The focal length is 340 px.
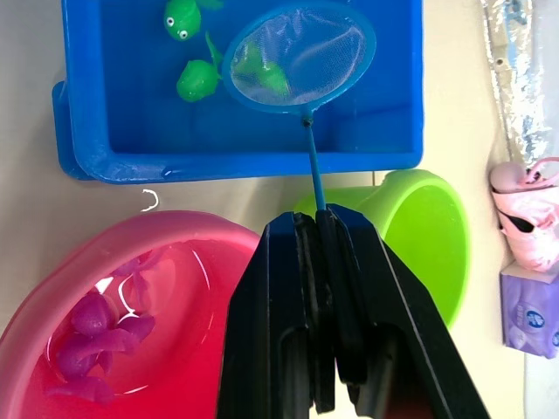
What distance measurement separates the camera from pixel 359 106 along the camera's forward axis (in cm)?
24.4

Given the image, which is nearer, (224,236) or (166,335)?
(224,236)

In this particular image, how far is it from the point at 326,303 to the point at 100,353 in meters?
0.15

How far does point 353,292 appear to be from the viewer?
0.201 feet

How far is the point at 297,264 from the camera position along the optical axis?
66mm

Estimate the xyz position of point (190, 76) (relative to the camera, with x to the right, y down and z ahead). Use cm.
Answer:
(-4.7, -7.0, 18.2)

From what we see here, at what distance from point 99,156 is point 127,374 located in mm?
122

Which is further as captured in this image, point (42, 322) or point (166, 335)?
point (166, 335)

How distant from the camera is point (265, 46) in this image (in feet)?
0.55

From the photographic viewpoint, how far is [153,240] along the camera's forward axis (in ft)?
0.39

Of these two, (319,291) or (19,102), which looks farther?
(19,102)

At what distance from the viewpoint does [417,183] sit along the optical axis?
203mm

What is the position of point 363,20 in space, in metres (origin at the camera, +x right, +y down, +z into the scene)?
(0.040, -0.087, 0.159)

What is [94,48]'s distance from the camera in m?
0.11

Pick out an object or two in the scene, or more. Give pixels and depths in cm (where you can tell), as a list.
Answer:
- net (300, 56)
- pink bucket (196, 262): 19.5 cm
- green toy fish (260, 79): 17.0 cm

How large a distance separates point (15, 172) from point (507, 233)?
0.58m

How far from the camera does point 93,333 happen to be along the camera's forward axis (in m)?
0.16

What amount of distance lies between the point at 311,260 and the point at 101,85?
0.327ft
